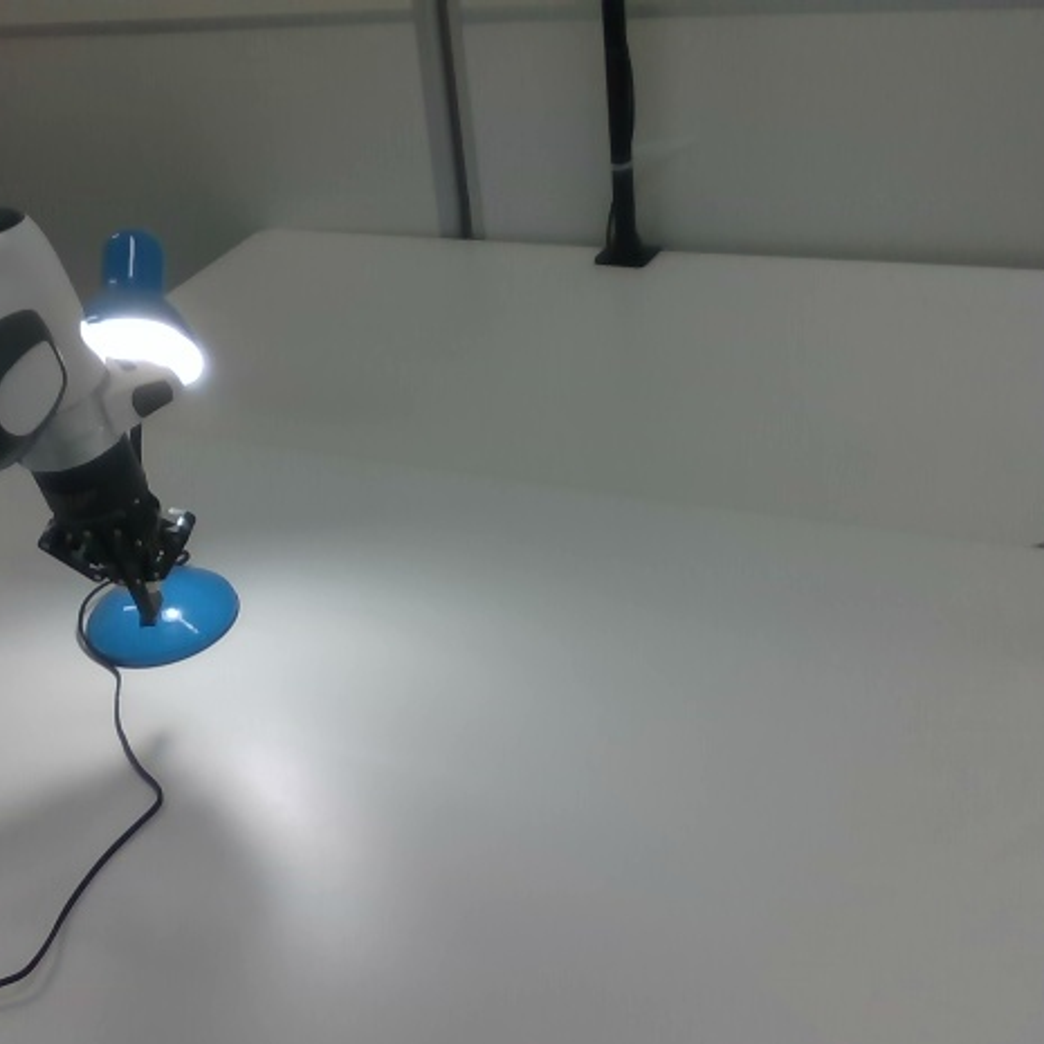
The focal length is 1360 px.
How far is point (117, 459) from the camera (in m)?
1.000
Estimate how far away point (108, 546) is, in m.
1.064
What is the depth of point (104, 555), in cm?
106.3
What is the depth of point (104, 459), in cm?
99.4
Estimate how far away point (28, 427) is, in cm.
87.1
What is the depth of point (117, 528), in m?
1.039
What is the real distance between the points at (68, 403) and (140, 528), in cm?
13.3
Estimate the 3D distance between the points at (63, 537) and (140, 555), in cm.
6.3
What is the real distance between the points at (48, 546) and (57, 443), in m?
0.142
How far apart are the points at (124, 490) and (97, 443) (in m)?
0.053
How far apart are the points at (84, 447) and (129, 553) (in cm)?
11.9
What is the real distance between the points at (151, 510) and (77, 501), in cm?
6.4
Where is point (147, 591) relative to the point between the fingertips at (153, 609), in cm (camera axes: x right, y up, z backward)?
0.0, 1.6, 2.4
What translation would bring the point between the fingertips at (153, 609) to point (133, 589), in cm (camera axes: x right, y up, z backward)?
-1.0, 1.8, 2.9
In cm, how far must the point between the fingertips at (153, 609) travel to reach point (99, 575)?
5.8
